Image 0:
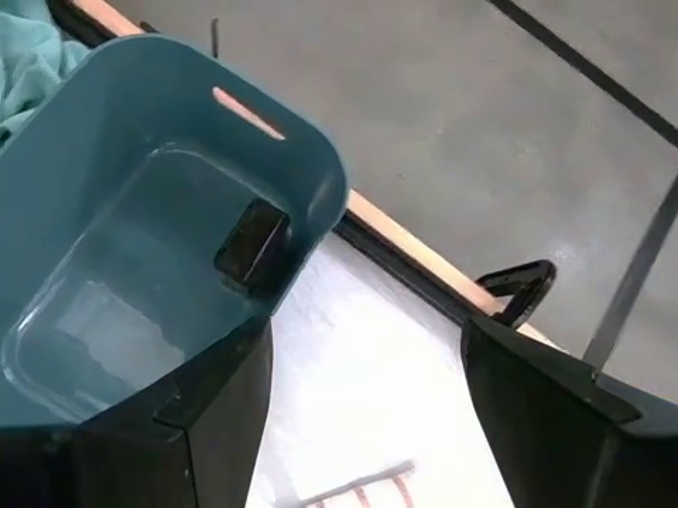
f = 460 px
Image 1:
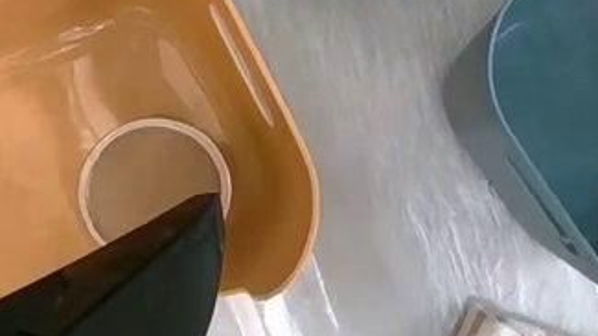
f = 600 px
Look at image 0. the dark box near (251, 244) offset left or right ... 65 millimeters left
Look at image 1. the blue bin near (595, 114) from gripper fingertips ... 320 millimeters
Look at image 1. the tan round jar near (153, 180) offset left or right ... 93 millimeters left
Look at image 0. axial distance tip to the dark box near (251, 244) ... 206 millimeters
